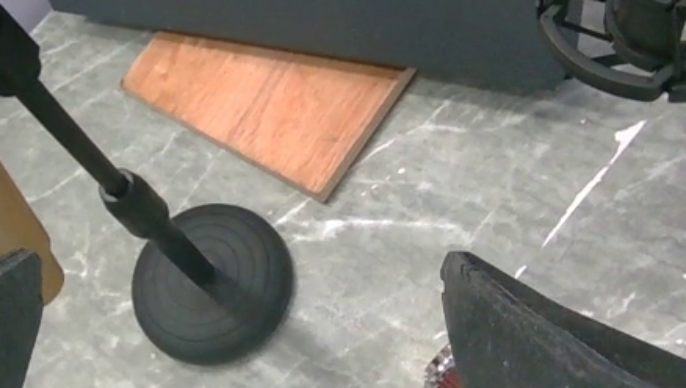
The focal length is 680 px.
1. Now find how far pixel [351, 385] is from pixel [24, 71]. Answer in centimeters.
distance from pixel [24, 71] to pixel [351, 385] is roughly 26.6 centimeters
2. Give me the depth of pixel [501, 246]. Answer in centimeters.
Pixel [501, 246] sits 42.1 centimeters from the camera.
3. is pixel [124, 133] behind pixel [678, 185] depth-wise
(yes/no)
yes
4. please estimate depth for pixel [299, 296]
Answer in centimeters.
In camera coordinates, pixel [299, 296] has a depth of 44.2 centimeters.
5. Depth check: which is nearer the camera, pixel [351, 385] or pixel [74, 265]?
Comparing pixel [351, 385] and pixel [74, 265], the smaller distance from the camera belongs to pixel [351, 385].
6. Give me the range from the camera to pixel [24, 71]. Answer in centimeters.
Along the camera's viewing axis, pixel [24, 71] is 22.9 centimeters out.
